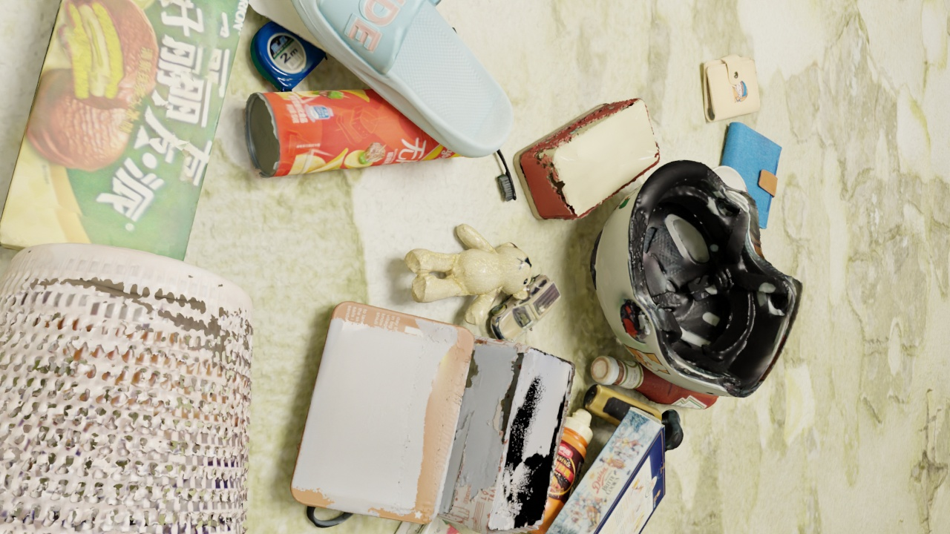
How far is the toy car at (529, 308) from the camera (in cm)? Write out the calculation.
Opposite edges: (492, 333), (555, 284)
Real size across the line of sight ≈ 8.7 cm
Size in pixels = sqrt((555 - 492)^2 + (333 - 284)^2) = 80 px
Focal length ≈ 680 px
Distance from the camera = focal length * real size / size in pixels = 680 * 8.7 / 80 = 73.9 cm
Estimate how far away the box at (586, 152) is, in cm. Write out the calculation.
Opposite edges: (527, 197), (652, 125)
Real size across the line of sight ≈ 16.2 cm
Size in pixels = sqrt((652 - 527)^2 + (197 - 125)^2) = 144 px
Distance from the camera = focal length * real size / size in pixels = 680 * 16.2 / 144 = 76.5 cm
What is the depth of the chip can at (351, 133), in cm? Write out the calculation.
Opposite edges: (255, 167), (450, 150)
Real size across the line of sight ≈ 17.5 cm
Size in pixels = sqrt((450 - 255)^2 + (167 - 150)^2) = 196 px
Distance from the camera = focal length * real size / size in pixels = 680 * 17.5 / 196 = 60.7 cm
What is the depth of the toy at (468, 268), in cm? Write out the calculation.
Opposite edges: (410, 250), (526, 298)
Real size across the line of sight ≈ 12.4 cm
Size in pixels = sqrt((526 - 410)^2 + (298 - 250)^2) = 126 px
Distance from the camera = focal length * real size / size in pixels = 680 * 12.4 / 126 = 66.9 cm
